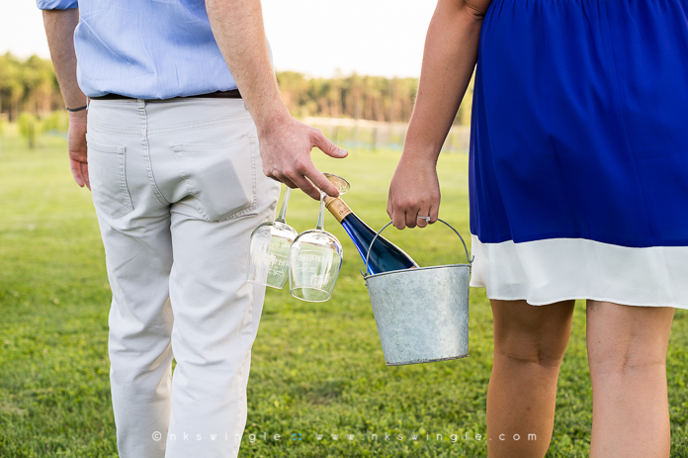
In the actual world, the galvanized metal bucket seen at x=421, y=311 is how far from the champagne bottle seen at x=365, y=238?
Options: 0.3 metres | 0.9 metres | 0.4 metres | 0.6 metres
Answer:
0.3 metres
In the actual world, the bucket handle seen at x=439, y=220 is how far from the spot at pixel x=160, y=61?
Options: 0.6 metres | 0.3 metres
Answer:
0.6 metres
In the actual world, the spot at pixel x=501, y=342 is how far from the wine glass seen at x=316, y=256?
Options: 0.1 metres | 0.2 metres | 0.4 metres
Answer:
0.4 metres
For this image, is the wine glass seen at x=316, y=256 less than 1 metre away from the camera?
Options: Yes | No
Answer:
No
